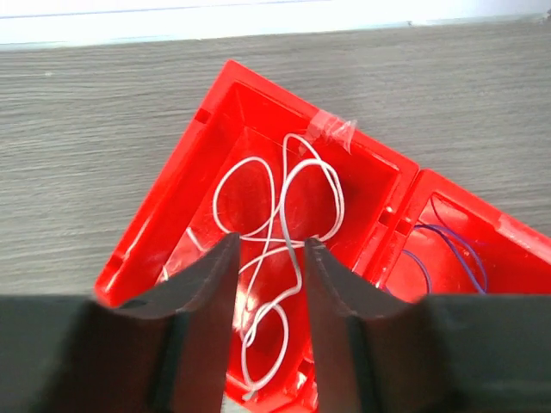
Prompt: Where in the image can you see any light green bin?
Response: Not in frame.

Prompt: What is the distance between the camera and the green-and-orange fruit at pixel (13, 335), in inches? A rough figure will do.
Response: Not found.

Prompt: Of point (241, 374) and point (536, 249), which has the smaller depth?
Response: Point (536, 249).

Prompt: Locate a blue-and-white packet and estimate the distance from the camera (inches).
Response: Can't see any blue-and-white packet.

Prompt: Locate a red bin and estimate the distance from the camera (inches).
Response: (207, 163), 8 inches

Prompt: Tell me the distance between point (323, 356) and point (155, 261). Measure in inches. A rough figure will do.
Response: 6 inches.

